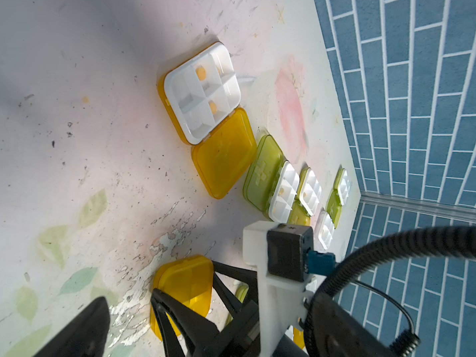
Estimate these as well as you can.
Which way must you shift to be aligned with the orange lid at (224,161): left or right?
Hmm, right.
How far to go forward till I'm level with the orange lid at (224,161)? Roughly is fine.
About 19 cm along the axis.
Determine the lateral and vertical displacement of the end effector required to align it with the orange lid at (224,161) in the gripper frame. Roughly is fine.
The gripper should go 2 cm right and 3 cm down.
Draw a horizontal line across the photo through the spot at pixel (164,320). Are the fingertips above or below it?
In the photo, the fingertips are above the spot at pixel (164,320).
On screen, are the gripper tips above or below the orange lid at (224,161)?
The gripper tips appear below the orange lid at (224,161) in the picture.
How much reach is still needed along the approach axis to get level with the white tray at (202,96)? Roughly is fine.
Around 18 cm to go.
